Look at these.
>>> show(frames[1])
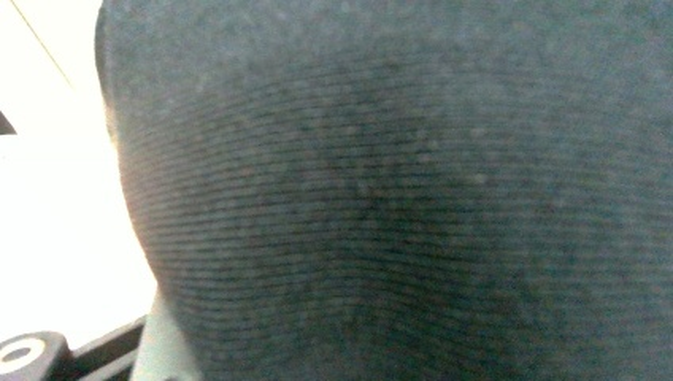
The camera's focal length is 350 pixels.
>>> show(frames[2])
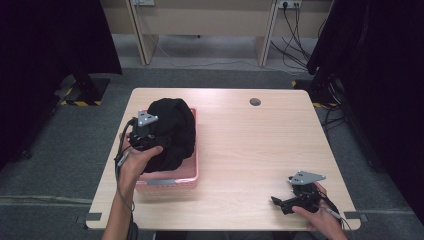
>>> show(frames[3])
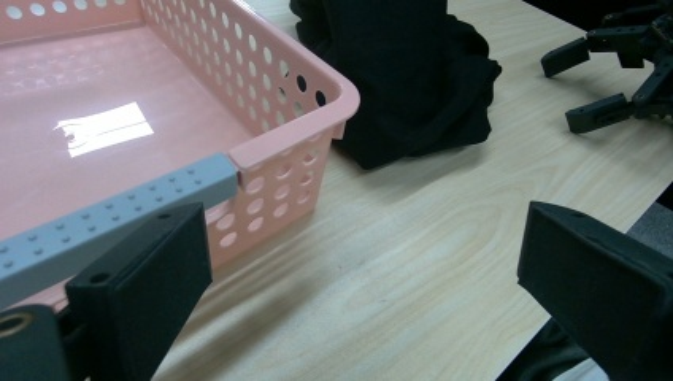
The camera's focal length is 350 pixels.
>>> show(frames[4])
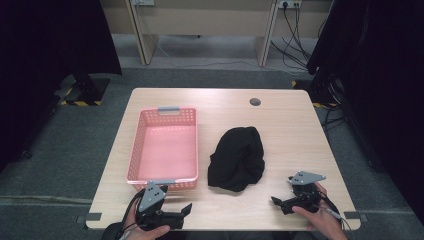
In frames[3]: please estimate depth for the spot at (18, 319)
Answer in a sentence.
The spot at (18, 319) sits about 0.054 m away.

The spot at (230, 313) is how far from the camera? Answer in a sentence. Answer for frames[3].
I'd estimate 0.163 m.

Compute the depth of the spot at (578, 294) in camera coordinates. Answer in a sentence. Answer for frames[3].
That's 0.074 m.

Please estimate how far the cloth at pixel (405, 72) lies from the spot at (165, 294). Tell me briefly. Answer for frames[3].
Just about 0.182 m.

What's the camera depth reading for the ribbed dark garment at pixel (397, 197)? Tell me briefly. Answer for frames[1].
Depth: 0.051 m.

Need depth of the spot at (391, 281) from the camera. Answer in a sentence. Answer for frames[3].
It's 0.185 m away.

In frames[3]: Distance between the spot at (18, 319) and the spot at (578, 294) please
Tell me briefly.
Approximately 0.105 m.

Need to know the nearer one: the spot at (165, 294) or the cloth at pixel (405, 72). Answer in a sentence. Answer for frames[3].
The spot at (165, 294) is the nearer one.

